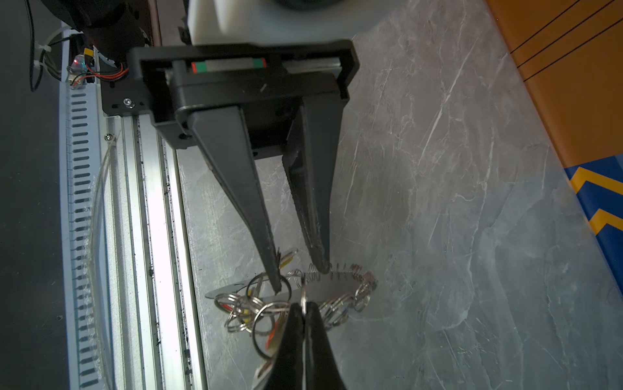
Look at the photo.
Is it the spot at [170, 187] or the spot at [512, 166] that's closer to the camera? The spot at [170, 187]
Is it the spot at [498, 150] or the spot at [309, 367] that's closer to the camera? The spot at [309, 367]
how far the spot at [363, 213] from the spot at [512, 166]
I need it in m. 0.327 meters
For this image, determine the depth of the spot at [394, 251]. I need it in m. 0.338 meters
